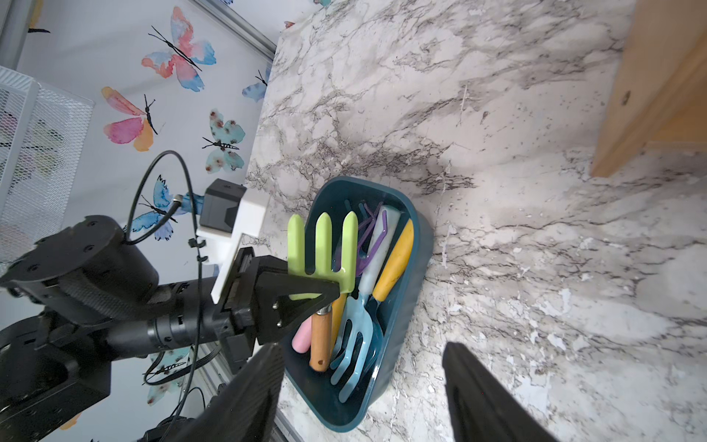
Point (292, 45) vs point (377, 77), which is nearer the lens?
Point (377, 77).
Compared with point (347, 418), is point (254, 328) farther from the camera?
No.
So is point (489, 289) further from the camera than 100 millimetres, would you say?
Yes.
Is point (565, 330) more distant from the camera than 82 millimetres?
Yes.
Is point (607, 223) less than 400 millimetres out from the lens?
Yes.
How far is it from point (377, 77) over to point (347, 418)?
~416 millimetres.
